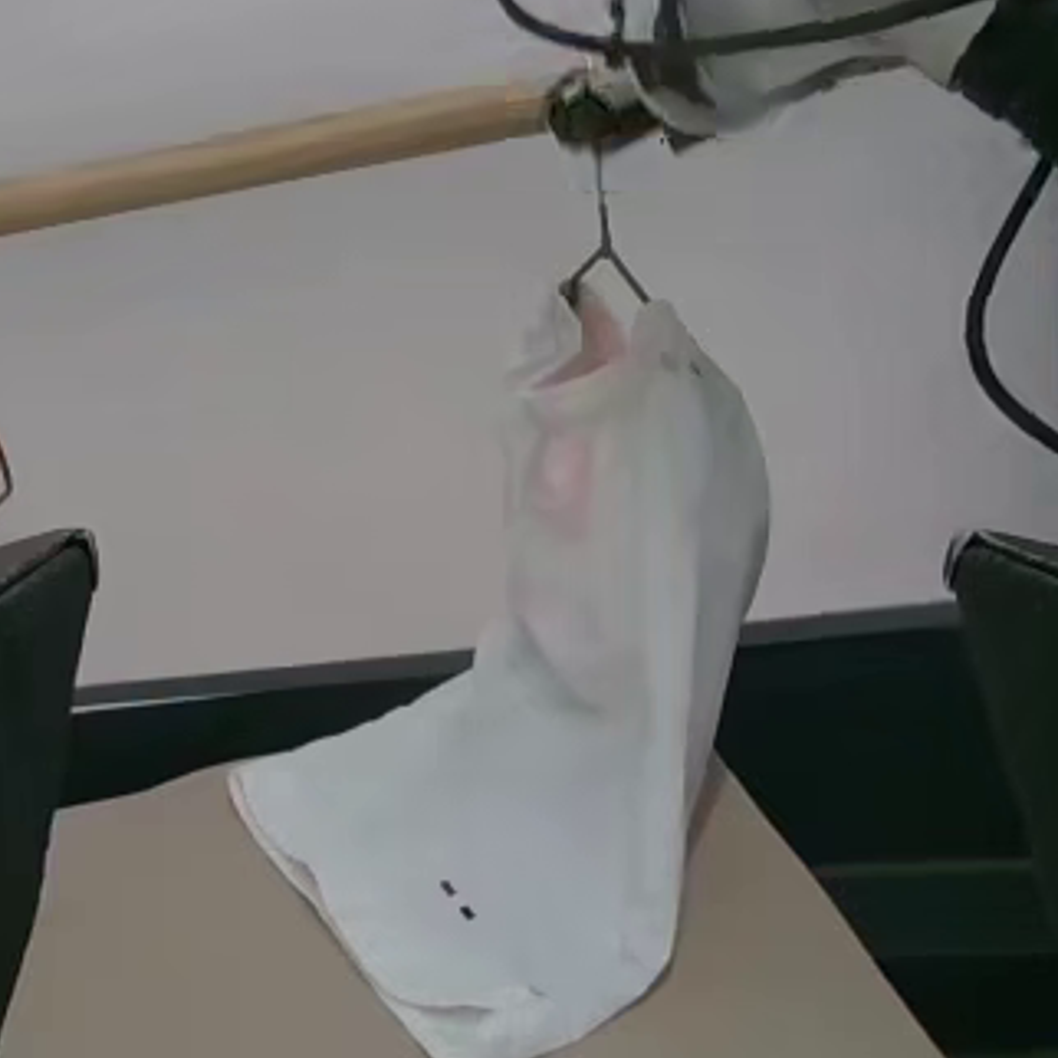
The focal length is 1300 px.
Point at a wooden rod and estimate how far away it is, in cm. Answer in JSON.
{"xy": [455, 119], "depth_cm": 66.1}
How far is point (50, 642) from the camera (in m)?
0.091
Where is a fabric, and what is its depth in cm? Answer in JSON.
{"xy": [484, 842], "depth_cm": 57.3}
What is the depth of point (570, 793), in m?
0.591
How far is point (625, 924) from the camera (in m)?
0.493
